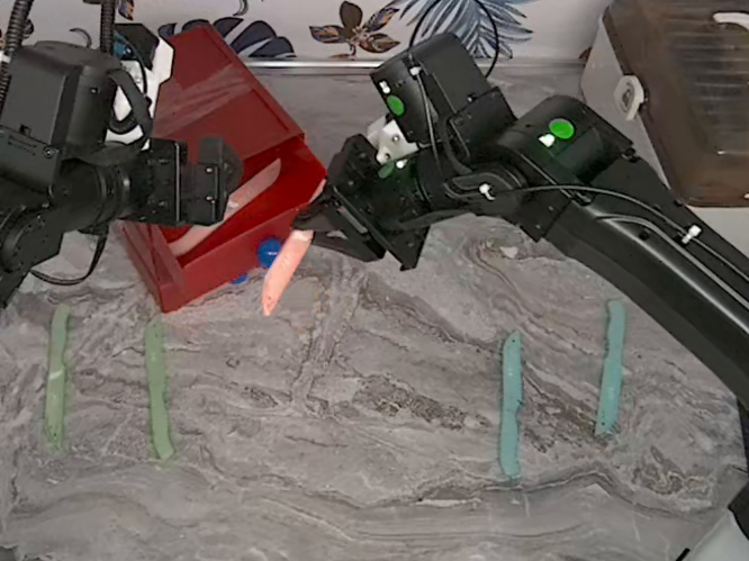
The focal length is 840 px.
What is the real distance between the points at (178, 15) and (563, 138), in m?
0.783
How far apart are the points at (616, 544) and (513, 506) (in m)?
0.102
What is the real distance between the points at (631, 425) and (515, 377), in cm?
12.7
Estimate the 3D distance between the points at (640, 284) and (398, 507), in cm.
46.1
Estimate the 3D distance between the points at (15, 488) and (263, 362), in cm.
29.2
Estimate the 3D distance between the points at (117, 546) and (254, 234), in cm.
34.1
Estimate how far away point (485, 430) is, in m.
0.901
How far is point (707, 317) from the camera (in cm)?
46.5
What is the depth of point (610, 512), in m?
0.850
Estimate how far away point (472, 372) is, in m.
0.943
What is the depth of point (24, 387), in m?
0.927
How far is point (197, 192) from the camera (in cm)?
63.1
